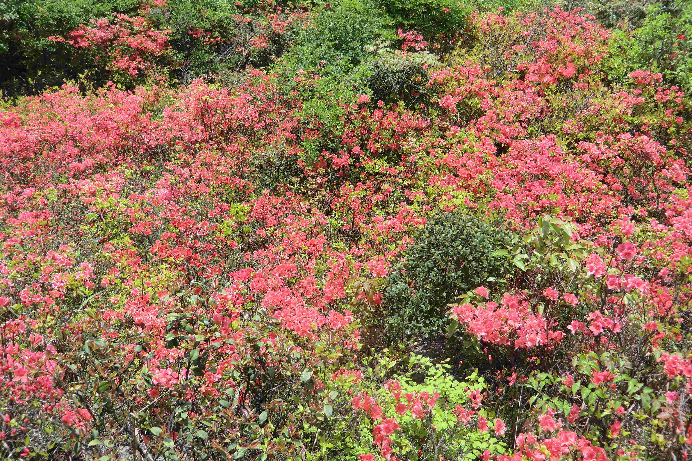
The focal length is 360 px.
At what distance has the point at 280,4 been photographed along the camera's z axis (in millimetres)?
13672

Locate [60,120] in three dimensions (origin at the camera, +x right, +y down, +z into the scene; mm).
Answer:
(-6356, -2463, 8070)

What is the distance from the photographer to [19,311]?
3.12 meters

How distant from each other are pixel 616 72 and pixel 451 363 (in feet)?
24.1

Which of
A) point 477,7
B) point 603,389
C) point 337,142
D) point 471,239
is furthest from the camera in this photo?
point 477,7

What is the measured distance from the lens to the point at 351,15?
8664 millimetres

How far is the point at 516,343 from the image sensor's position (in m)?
2.86

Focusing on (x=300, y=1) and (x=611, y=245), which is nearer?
(x=611, y=245)

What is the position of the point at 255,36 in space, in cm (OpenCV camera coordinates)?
(-296, -633, 1180)

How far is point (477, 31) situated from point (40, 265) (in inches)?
417

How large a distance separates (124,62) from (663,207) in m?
13.6

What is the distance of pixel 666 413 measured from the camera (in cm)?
190

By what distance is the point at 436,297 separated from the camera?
354 centimetres

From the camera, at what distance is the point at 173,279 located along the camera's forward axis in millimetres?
4023

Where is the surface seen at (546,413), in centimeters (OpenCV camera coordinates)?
(142, 130, 257)

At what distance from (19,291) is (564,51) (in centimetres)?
998

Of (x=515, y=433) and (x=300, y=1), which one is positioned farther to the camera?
(x=300, y=1)

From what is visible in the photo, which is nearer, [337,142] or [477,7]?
[337,142]

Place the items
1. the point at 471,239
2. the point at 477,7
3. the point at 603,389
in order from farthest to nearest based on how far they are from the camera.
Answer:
1. the point at 477,7
2. the point at 471,239
3. the point at 603,389

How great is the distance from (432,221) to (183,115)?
6.26 meters

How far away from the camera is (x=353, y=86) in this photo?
23.9 ft

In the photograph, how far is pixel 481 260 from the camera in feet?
11.6

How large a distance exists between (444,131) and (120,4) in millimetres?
11728
